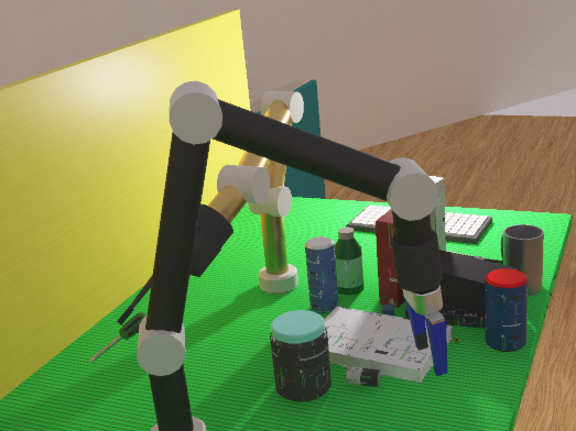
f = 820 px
Q: Determine whether the can at (506, 309) is located at a distance greater than 2 ft from the camera. Return JSON.
A: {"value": true}
Q: What is the distance between the camera and the mug at (524, 253), in feet? Return JSON.
A: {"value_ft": 4.8}
Q: Tell me the distance between the camera and the bottle at (348, 263). I need it in feet. Return JSON.
A: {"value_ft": 5.1}
